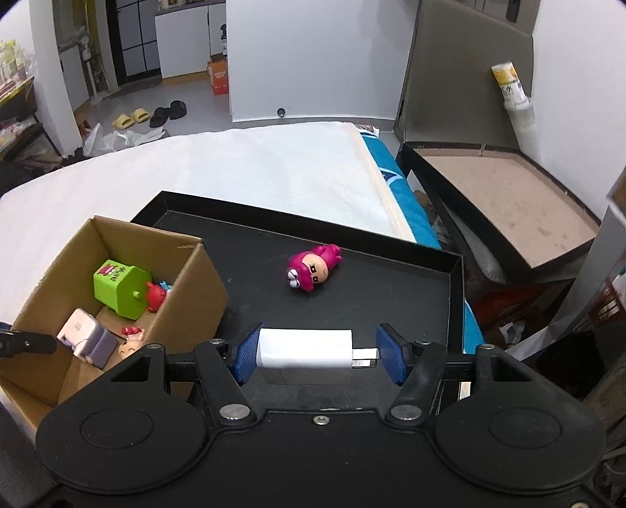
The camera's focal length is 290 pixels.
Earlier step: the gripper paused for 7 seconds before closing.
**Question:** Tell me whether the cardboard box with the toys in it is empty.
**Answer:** No, it isn't.

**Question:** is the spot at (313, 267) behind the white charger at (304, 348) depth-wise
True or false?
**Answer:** True

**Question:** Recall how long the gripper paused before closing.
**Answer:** 7 seconds

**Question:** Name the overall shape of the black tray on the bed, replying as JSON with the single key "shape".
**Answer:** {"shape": "rectangular"}

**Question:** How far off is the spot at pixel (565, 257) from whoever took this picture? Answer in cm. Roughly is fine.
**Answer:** ~35cm

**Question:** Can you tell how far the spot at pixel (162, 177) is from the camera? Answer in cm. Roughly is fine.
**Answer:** ~44cm

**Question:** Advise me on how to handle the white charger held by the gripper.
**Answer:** Hold it by its body, not the metal prongs.

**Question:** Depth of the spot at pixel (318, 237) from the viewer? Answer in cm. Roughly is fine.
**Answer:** ~35cm

